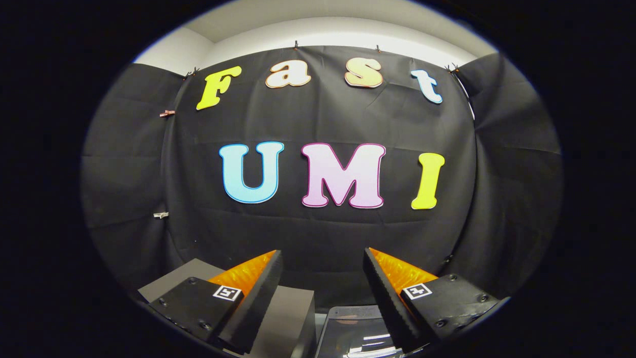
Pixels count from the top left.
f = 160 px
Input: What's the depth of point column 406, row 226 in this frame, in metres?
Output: ~0.689 metres.
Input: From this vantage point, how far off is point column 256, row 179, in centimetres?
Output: ~70.2 centimetres.
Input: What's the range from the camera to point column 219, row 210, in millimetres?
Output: ~719 millimetres.
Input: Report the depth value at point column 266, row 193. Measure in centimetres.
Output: ~70.3 centimetres.
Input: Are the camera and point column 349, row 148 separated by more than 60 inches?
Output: No.
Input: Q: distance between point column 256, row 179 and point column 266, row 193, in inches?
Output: ~3.5 inches.
